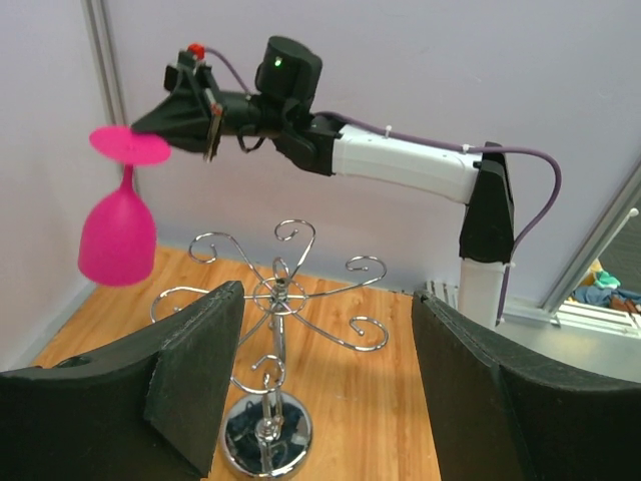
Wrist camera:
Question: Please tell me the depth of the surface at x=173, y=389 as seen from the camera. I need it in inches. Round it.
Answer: 3 inches

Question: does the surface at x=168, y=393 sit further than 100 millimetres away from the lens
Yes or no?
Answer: No

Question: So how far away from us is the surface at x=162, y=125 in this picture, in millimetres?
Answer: 426 millimetres

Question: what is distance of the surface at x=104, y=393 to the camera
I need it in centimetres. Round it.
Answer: 6 centimetres

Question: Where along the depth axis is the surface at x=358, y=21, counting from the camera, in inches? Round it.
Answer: 25 inches

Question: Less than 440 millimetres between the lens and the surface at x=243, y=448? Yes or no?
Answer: No

